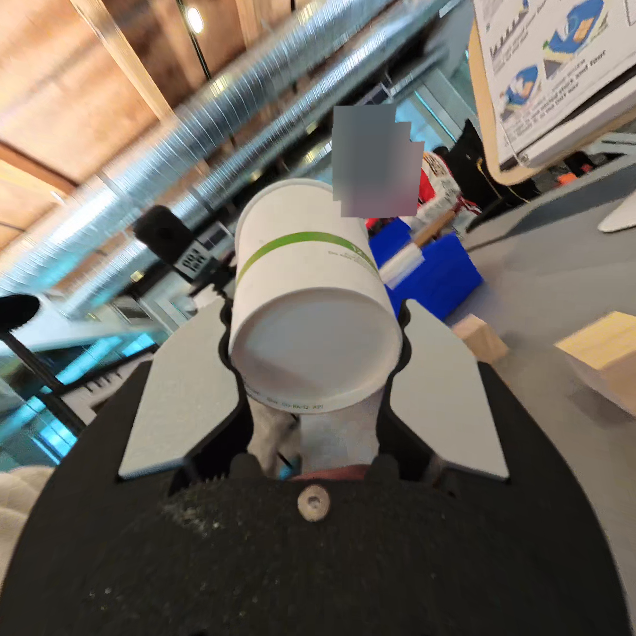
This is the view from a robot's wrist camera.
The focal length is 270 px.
The spot at pixel (437, 591) is how far from the white paper cup located at (306, 285)? Reply in plain English. The direct distance between the white paper cup located at (306, 285) and the spot at pixel (437, 591) works out to 7 cm.
How far does the spot at pixel (226, 230) lie from the point of view of this shot? Reply in plain English. Seen from the camera, the spot at pixel (226, 230) lies at a depth of 446 cm.
What distance is the white paper cup located at (306, 285) from the camera at? Reply in plain English. The depth of the white paper cup located at (306, 285) is 8 cm.
Which has more distance from the camera: the spot at pixel (453, 347) or the spot at pixel (92, 39)? Reply in plain English. Comparing the spot at pixel (453, 347) and the spot at pixel (92, 39), the more distant object is the spot at pixel (92, 39).
Checking: how far is the spot at pixel (71, 281) from my camera right now? Reply in plain English. The estimated depth of the spot at pixel (71, 281) from the camera is 346 cm.
Which is the more distant of the spot at pixel (437, 591) and the spot at pixel (62, 436)? Reply in plain English. Of the spot at pixel (437, 591) and the spot at pixel (62, 436), the more distant from the viewpoint is the spot at pixel (62, 436).
Estimate the distance that separates the spot at pixel (453, 347) and the spot at pixel (92, 39). Reply in plain English. Measured point to point, the spot at pixel (453, 347) and the spot at pixel (92, 39) are 335 cm apart.
